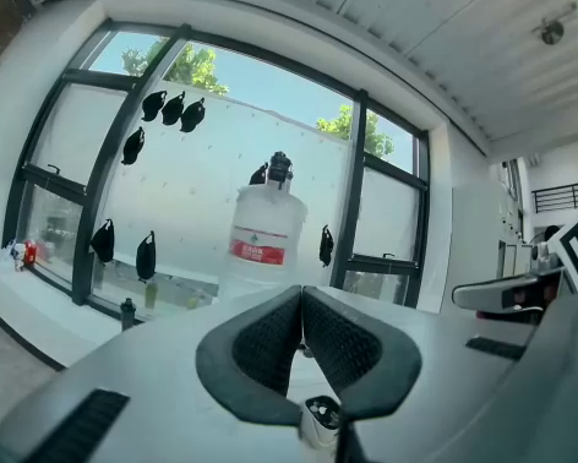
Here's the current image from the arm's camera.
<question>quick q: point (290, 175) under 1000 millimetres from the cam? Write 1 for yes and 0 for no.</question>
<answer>1</answer>
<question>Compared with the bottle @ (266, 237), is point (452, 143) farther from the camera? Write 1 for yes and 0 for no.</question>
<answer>1</answer>
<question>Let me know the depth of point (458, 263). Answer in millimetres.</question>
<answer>~1203 millimetres</answer>
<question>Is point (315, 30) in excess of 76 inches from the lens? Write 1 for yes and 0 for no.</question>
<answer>0</answer>
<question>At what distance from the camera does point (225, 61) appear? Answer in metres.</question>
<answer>~1.055 metres</answer>
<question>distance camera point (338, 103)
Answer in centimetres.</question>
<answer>~134.2 centimetres</answer>
